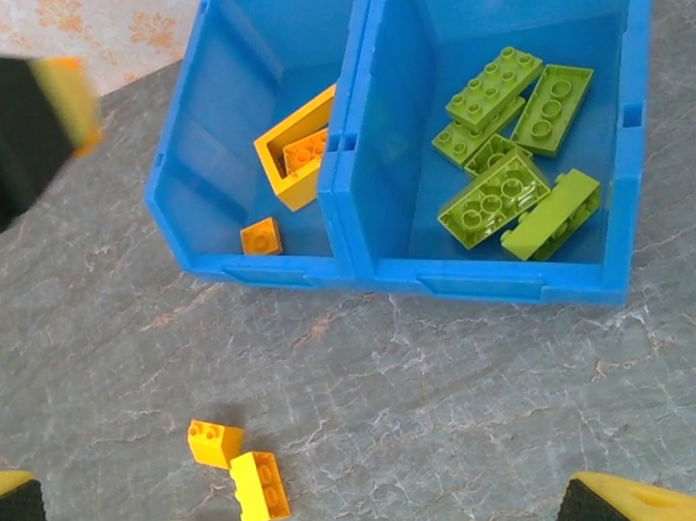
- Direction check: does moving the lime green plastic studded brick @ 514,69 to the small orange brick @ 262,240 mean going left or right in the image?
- left
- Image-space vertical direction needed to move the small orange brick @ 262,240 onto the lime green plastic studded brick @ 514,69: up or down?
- up
